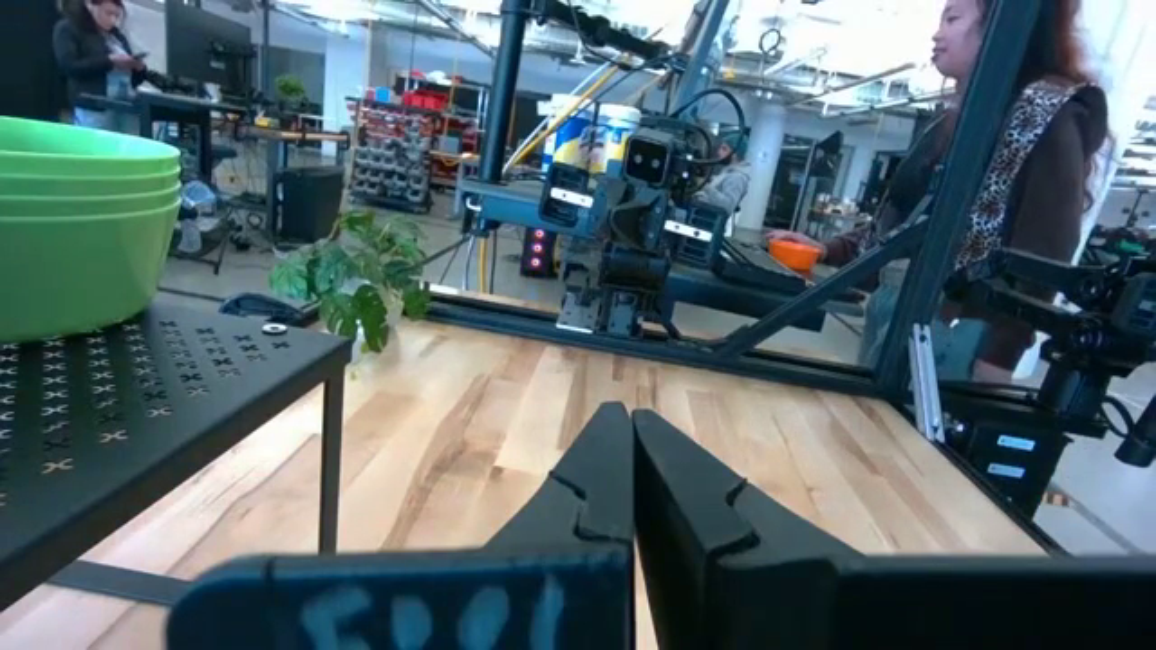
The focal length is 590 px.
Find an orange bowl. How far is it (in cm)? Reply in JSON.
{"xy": [804, 253], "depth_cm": 121.1}
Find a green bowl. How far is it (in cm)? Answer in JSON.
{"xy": [85, 260], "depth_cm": 21.4}
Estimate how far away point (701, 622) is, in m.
0.066
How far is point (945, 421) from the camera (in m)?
0.872
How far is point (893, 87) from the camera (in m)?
4.177
